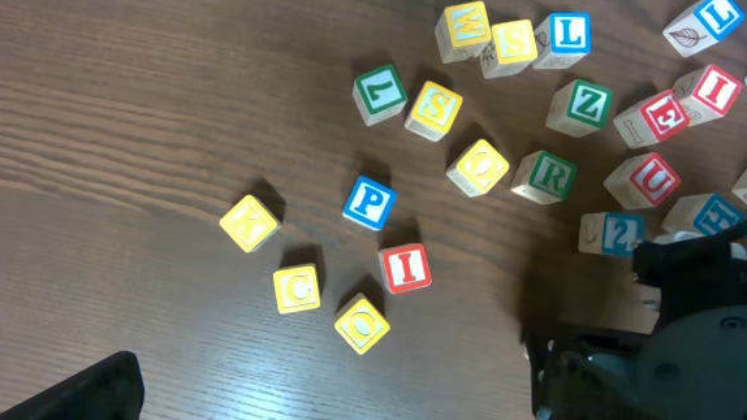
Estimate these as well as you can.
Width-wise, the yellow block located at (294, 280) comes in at 3 cm.
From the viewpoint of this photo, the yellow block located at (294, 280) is 30 cm away.
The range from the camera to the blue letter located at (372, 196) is 30 cm.
